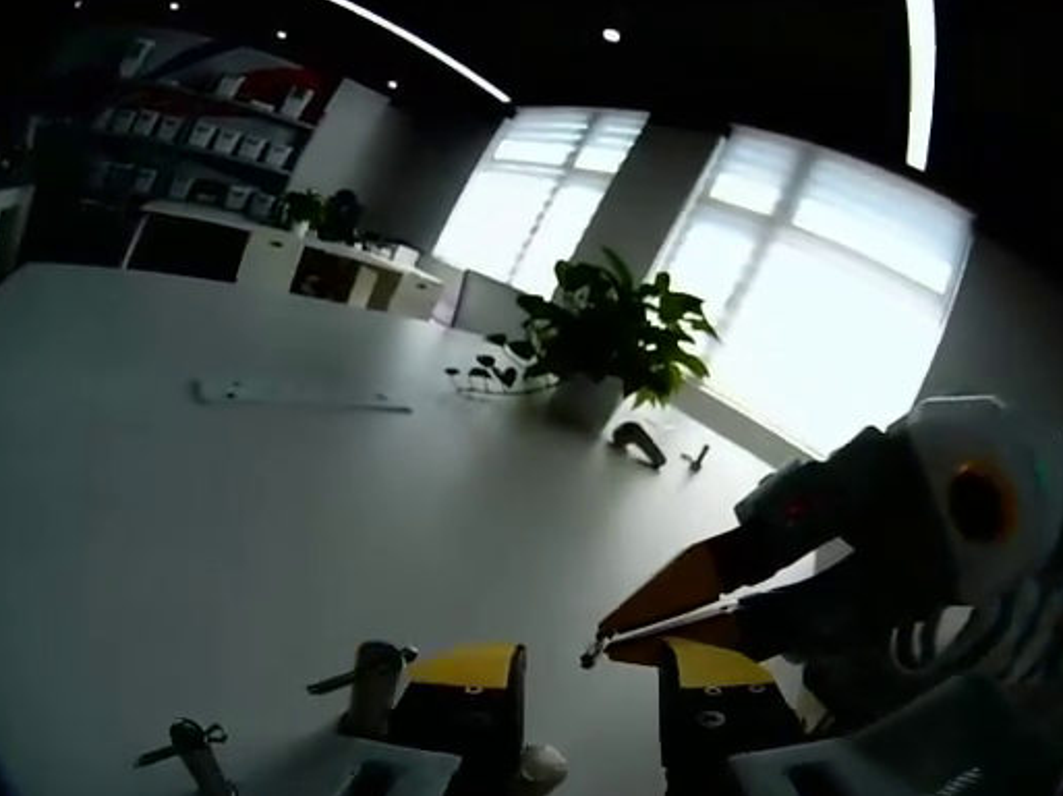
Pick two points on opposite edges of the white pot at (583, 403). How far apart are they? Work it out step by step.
Physical span: about 12.7 cm
Opposite edges: (555, 390), (614, 409)
Span in the image = sqrt((614 - 555)^2 + (409 - 390)^2) = 62 px
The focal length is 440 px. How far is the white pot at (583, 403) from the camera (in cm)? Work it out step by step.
Depth = focal length * physical span / span in the image = 440 * 12.7 / 62 = 90.1 cm
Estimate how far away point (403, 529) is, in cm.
32.8
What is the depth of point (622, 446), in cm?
91.1
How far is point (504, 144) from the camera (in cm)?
343.5
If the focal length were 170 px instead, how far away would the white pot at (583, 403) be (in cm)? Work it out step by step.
Depth = focal length * physical span / span in the image = 170 * 12.7 / 62 = 34.8 cm
